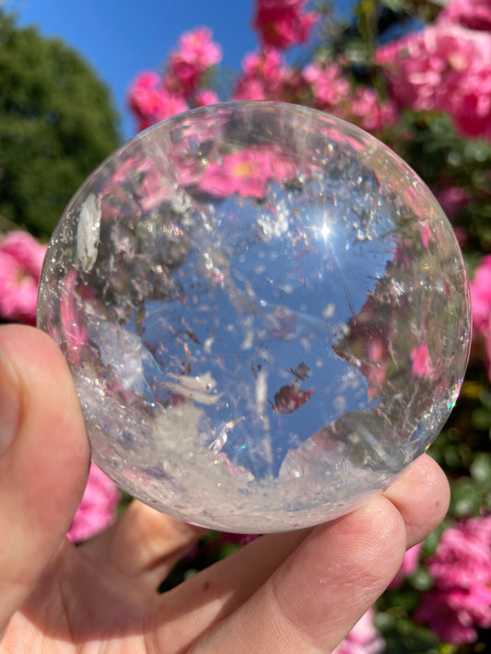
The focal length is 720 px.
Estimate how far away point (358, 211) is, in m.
0.127
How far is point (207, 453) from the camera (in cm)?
12.1
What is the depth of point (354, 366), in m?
0.121
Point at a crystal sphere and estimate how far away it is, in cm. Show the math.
Location: (255, 315)
Edges: (167, 120), (347, 510)
Size in pixels = sqrt((347 - 167)^2 + (510 - 120)^2) = 430 px
True size: about 7.4 cm
Distance from the camera = focal length * true size / size in pixels = 720 * 7.4 / 430 = 12.4 cm
